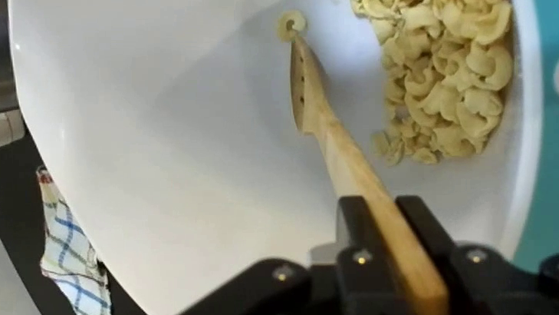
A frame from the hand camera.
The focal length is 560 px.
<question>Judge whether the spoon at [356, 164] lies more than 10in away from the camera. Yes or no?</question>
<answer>no</answer>
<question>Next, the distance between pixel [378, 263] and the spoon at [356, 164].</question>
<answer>roughly 2.6in</answer>
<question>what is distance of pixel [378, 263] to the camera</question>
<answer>roughly 4.9in</answer>
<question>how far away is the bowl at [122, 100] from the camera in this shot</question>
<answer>roughly 14.5in</answer>
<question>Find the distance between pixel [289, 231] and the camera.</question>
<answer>roughly 14.3in</answer>
